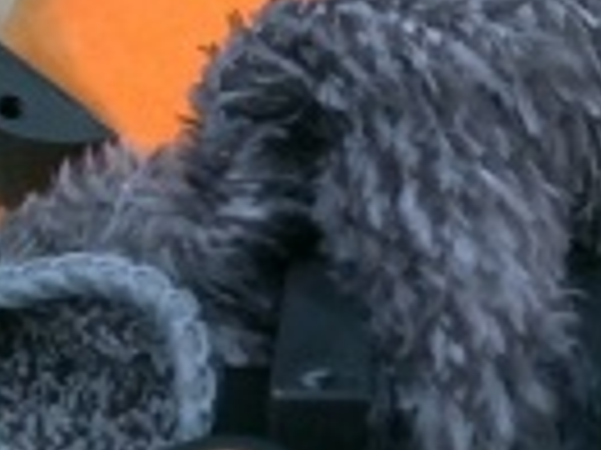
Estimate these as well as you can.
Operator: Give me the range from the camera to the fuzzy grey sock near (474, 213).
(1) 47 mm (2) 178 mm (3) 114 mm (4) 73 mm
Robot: (4) 73 mm
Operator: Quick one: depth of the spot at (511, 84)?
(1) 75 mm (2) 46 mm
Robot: (1) 75 mm
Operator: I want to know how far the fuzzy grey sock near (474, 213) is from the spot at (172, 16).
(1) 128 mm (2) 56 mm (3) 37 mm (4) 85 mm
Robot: (2) 56 mm
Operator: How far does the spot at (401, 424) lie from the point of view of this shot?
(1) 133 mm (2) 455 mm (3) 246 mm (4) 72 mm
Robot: (4) 72 mm
